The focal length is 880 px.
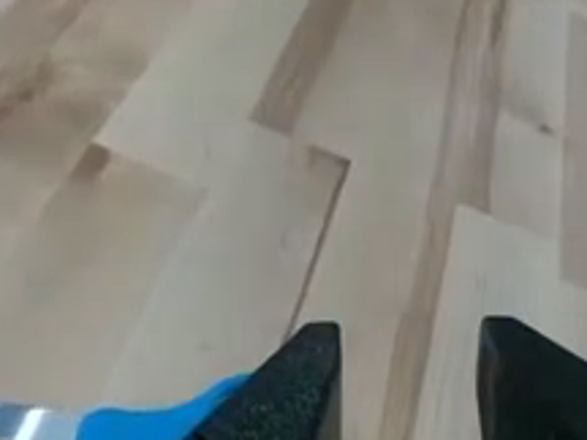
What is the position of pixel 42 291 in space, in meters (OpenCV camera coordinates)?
(-0.072, 0.021, 0.258)

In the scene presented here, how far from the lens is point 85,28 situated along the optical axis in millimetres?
350

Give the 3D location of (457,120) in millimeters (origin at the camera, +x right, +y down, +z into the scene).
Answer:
(71, -43, 376)

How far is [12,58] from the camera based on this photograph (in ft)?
1.065

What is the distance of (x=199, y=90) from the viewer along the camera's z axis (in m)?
0.342

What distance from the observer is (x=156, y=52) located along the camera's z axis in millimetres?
351

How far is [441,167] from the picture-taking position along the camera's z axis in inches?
13.83

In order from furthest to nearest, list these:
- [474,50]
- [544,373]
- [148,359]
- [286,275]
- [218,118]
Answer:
[474,50] > [218,118] > [286,275] > [148,359] > [544,373]

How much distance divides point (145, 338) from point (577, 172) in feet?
0.690

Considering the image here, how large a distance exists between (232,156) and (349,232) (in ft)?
0.168

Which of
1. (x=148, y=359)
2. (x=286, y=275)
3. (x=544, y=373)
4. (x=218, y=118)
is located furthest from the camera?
(x=218, y=118)

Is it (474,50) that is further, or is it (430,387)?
(474,50)

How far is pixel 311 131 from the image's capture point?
344mm

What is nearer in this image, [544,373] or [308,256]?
[544,373]

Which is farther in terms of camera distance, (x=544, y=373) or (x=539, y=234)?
(x=539, y=234)

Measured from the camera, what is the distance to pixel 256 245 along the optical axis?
0.294 metres

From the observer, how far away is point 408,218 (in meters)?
0.324

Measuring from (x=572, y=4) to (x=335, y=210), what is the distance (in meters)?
0.250

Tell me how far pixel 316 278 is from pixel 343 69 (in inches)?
4.82

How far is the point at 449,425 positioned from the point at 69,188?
0.142 meters

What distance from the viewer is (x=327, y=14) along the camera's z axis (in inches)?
16.01

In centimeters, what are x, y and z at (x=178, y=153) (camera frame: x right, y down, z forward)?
(-4.1, -2.4, 31.4)
